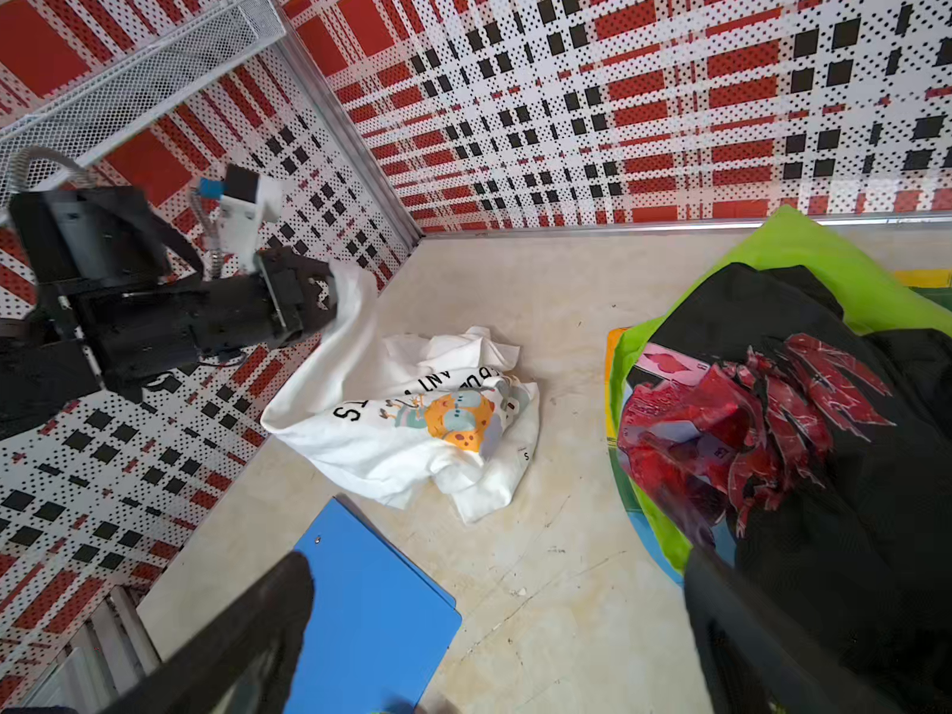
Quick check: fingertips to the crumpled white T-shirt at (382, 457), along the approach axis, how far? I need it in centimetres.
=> Around 22.9 cm forward.
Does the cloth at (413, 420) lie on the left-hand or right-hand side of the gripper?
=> Left, I think.
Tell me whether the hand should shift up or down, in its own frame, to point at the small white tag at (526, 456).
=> Go down.
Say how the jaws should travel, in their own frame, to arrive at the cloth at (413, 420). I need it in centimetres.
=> Move the gripper 7.9 cm left, 13.8 cm down and 24.5 cm forward.
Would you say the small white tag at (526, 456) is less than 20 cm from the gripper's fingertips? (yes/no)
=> no
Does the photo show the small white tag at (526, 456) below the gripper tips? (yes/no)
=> No.
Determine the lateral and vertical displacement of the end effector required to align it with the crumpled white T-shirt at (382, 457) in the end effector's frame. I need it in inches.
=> Go 4.3 in left and 6.5 in down.
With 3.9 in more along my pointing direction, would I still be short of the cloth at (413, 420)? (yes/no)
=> yes
